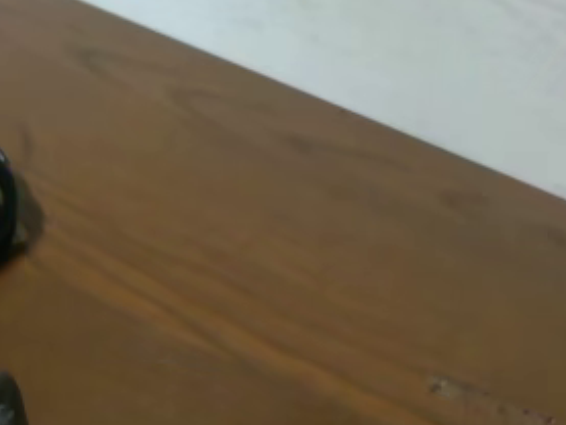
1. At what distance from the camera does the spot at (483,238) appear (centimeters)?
48.5 centimeters
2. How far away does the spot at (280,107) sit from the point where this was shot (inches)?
22.7 inches
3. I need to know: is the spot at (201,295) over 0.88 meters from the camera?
nope
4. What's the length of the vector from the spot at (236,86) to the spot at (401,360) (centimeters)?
31.8 centimeters
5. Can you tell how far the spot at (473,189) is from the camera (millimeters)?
549 millimeters
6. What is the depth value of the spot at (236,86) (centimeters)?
58.7 centimeters
